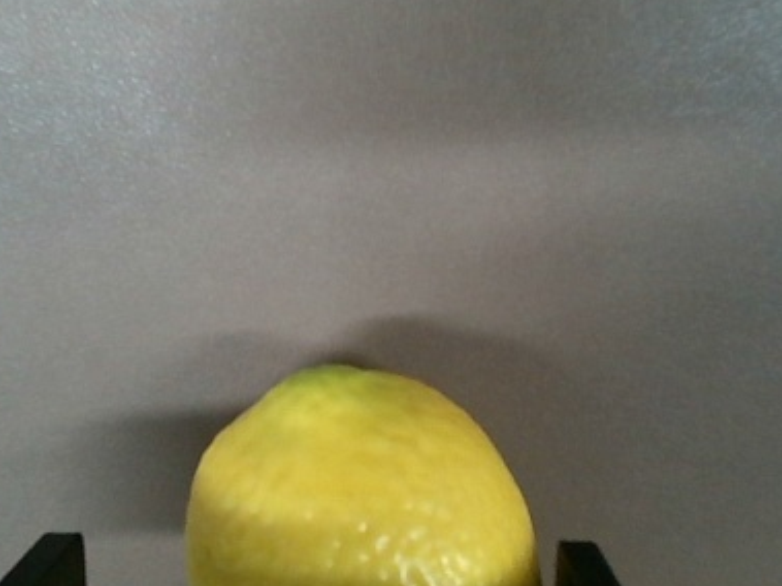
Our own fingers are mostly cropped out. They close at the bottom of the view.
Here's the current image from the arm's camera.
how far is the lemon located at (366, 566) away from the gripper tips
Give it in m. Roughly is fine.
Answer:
From the fingertips, the distance to the lemon located at (366, 566) comes to 0.04 m.
